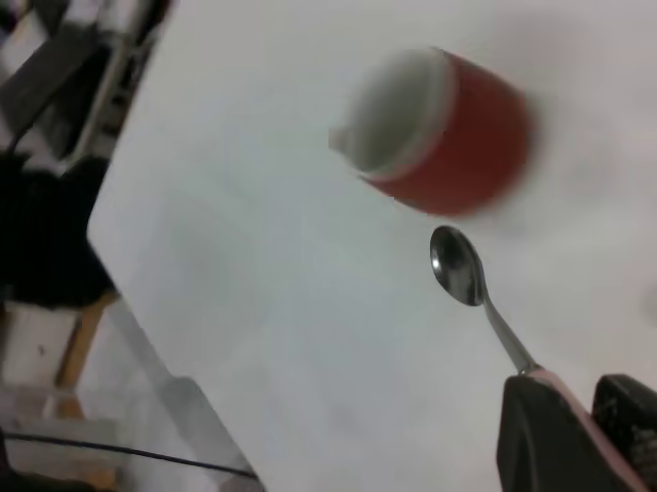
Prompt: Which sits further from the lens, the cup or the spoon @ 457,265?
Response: Comparing the spoon @ 457,265 with the cup, the object at greater depth is the cup.

